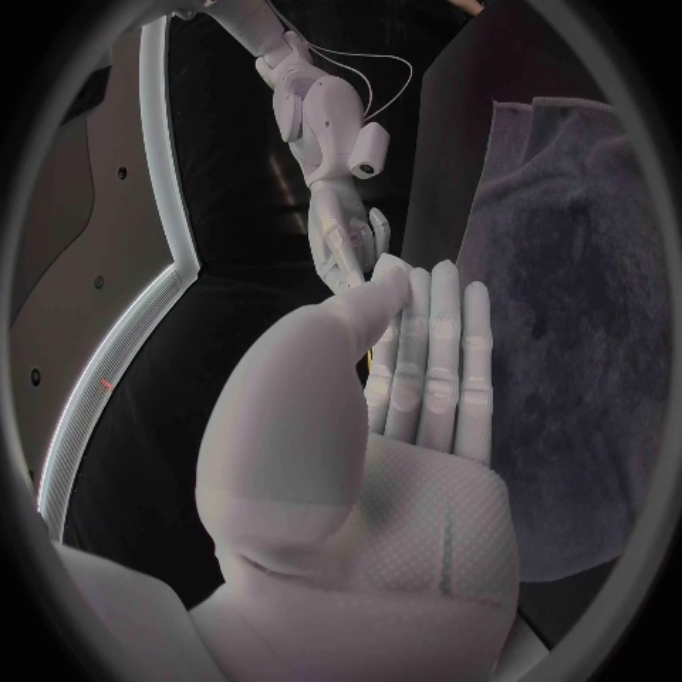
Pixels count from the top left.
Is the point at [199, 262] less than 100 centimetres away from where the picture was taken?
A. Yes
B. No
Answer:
B
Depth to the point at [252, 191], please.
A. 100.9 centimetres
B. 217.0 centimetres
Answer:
A
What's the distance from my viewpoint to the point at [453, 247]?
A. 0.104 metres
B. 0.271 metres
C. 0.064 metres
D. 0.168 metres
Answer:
B
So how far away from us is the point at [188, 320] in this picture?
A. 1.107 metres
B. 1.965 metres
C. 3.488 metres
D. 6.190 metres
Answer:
A
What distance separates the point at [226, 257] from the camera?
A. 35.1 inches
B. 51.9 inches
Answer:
B
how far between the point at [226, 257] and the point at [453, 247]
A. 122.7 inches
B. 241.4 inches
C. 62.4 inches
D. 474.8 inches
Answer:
C
